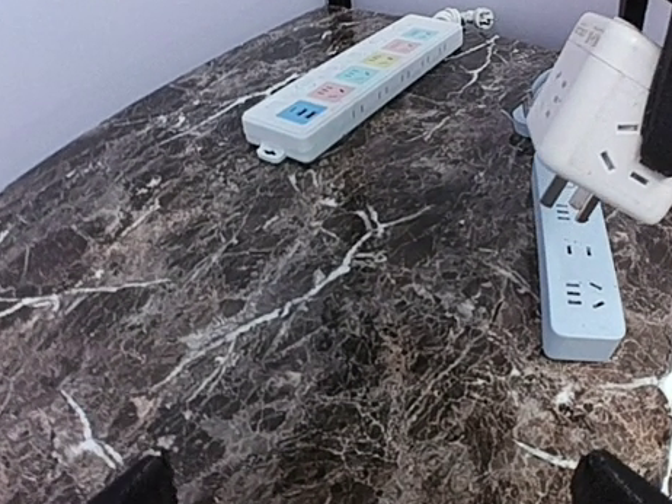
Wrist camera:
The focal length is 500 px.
> In image coordinates, is the plug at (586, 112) located right or left of the white power strip at (314, 111)?
right
> Is the white power strip at (314, 111) to the left or right of the shorter grey power strip at (579, 293) in the image?
left
> Seen from the camera, does the white power strip at (314, 111) appear closer or farther than the plug?
farther
> The white power strip at (314, 111) is the target. Does the shorter grey power strip at (579, 293) need to go farther from the camera or closer to it to reach it? Answer with one word.
farther
